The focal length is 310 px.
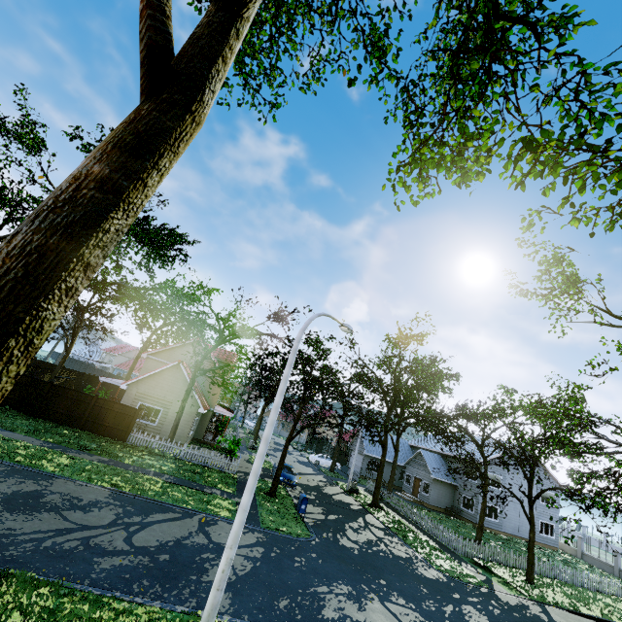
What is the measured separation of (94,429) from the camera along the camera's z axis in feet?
69.4

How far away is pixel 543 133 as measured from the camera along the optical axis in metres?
4.84

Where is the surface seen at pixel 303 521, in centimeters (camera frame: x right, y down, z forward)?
(-42, 1204, 1780)

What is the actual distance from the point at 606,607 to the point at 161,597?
27140mm

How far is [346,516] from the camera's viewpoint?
71.1 feet

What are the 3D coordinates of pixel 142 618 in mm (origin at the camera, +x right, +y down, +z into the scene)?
(-3912, 7136, 7215)

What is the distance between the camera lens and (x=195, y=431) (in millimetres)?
30453

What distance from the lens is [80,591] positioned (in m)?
7.45

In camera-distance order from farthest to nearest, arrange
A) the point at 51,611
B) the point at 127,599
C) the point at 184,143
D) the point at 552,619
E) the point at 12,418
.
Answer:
the point at 12,418 > the point at 552,619 > the point at 127,599 > the point at 51,611 > the point at 184,143

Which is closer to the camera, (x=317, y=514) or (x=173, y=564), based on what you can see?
(x=173, y=564)

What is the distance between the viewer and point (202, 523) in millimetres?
13344

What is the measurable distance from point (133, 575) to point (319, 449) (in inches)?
2043

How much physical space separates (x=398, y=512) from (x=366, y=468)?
14662 millimetres

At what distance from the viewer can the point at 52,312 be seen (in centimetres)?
392

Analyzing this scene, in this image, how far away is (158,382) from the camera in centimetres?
2636

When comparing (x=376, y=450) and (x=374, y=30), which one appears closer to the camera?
(x=374, y=30)

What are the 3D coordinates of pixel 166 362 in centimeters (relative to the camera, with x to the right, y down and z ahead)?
(-1458, 525, 3142)

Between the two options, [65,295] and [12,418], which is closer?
[65,295]

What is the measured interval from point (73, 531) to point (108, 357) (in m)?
81.9

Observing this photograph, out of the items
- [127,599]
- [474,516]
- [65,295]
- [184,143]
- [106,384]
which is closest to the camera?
[65,295]

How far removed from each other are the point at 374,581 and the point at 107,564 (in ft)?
33.6

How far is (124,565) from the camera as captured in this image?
8969mm

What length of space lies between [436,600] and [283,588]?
740cm
